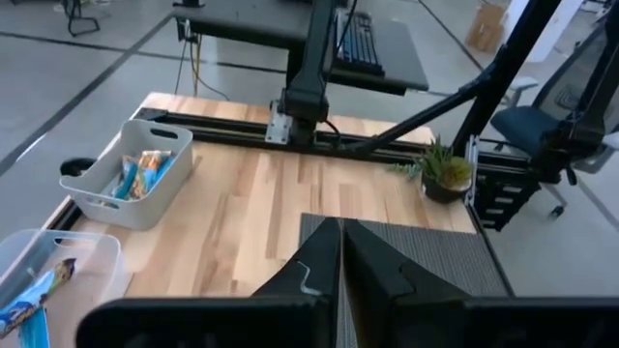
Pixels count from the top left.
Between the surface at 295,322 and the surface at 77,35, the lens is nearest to the surface at 295,322.
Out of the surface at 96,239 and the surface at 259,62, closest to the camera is the surface at 96,239.
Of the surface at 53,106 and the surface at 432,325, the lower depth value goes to the surface at 432,325.
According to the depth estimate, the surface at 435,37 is 3.65 m from the camera.
